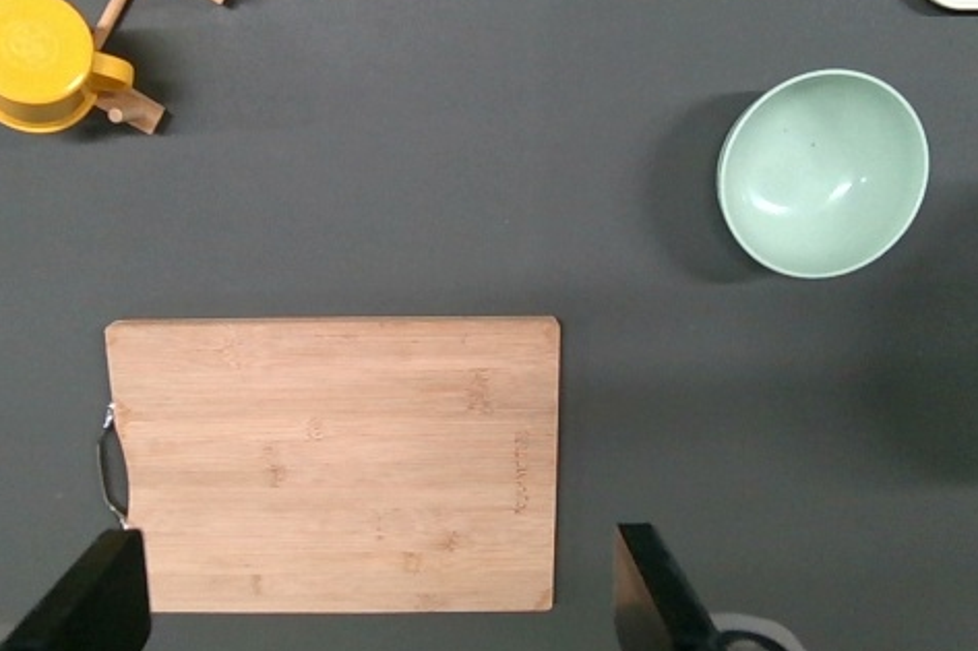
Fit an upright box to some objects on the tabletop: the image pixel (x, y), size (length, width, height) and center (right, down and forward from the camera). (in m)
1. light green bowl: [826, 170]; [0.133, 0.121, 0.050]; [0.219, -0.103, 0.552] m

